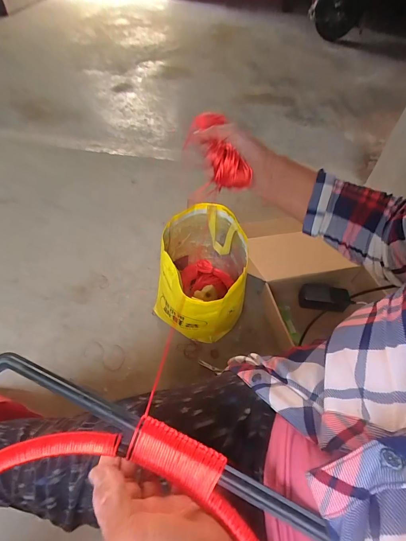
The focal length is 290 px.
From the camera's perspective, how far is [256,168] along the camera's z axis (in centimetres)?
41.6

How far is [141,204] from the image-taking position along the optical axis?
1229 mm

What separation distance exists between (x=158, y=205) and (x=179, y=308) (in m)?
0.679

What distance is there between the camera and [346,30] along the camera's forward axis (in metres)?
2.072

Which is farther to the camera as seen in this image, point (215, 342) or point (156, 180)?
point (156, 180)

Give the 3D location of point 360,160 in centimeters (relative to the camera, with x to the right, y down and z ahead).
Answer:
(72.1, -50.4, 132.6)

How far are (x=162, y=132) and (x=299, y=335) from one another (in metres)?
1.215

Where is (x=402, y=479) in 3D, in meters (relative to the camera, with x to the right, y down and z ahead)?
(0.120, 0.126, 0.174)

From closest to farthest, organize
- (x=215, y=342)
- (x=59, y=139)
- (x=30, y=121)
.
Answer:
(x=215, y=342), (x=59, y=139), (x=30, y=121)

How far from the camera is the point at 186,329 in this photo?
0.721 metres

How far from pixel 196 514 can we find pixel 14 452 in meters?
0.174

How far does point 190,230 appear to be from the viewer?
78.4 centimetres

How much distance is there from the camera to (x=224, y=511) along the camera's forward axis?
0.234 meters

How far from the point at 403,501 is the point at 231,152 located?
396mm

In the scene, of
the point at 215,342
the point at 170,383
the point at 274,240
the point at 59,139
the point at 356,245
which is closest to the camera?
the point at 356,245

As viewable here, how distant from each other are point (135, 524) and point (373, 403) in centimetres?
18.8

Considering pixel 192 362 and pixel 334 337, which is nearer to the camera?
pixel 334 337

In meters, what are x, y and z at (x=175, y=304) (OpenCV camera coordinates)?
(-0.060, 0.074, 0.631)

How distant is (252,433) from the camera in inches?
11.98

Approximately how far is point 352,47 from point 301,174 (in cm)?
242.6

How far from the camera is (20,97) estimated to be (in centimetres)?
157.2

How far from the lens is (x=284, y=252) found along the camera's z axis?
102.4cm

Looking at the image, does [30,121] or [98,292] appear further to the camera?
[30,121]
